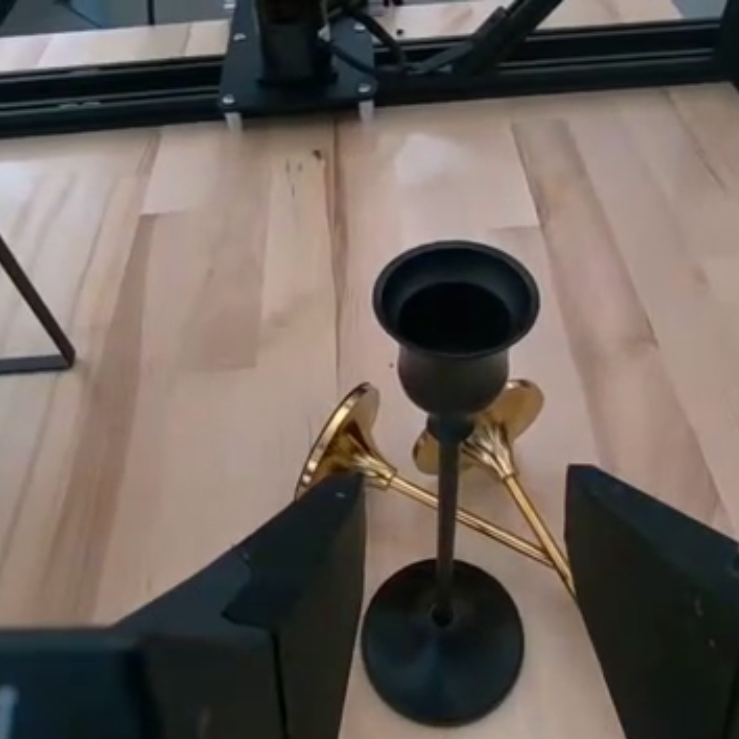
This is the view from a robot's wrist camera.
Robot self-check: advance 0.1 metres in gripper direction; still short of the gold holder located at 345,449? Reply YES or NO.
YES

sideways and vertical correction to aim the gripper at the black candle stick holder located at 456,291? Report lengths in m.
left: 0.001 metres, up: 0.026 metres

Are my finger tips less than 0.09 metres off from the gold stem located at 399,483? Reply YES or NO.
NO

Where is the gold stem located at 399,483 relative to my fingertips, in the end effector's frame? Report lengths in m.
left: 0.015 metres, down: 0.089 metres, forward: 0.170 metres

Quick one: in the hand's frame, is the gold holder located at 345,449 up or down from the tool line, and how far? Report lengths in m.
down: 0.071 metres

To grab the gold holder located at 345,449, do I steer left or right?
left

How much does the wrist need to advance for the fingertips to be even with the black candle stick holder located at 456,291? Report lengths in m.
0.039 metres

